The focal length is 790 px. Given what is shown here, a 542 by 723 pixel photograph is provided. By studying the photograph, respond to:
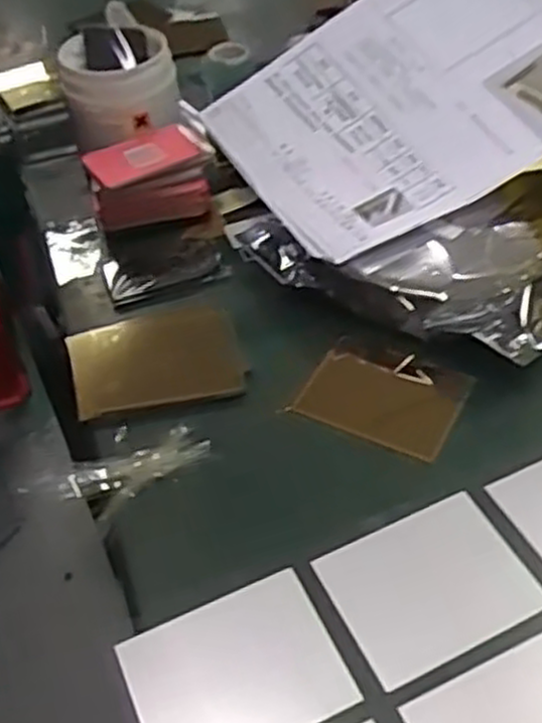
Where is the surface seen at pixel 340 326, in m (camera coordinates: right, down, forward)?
(0.048, -0.024, 0.547)

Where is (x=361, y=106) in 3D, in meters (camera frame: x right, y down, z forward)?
(0.070, -0.199, 0.619)

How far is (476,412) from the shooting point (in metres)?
0.500

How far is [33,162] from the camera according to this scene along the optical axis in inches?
29.01

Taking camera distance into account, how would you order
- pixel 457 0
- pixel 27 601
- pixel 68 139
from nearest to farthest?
pixel 457 0 < pixel 68 139 < pixel 27 601

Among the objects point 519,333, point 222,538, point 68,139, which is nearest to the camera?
point 222,538

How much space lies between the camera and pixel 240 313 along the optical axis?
22.81 inches

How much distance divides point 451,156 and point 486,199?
4.4 centimetres

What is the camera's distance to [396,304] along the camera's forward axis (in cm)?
53.6

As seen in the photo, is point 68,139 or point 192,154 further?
point 68,139

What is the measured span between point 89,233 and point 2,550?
84.0 centimetres

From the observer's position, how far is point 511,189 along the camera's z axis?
22.32 inches

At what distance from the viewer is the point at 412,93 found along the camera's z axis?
0.612 m

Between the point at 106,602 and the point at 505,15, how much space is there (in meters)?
1.043

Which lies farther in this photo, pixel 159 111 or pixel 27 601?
pixel 27 601

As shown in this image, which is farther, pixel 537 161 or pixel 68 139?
pixel 68 139

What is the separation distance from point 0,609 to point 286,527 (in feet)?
3.333

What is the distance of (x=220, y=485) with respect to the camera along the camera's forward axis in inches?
18.79

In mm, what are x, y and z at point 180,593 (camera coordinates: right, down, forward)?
(-48, 124, 423)

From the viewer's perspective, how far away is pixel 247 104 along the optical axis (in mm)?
647

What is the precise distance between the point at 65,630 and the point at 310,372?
93.5 centimetres

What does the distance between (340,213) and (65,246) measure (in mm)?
239

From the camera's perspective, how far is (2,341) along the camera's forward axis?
1.490 metres
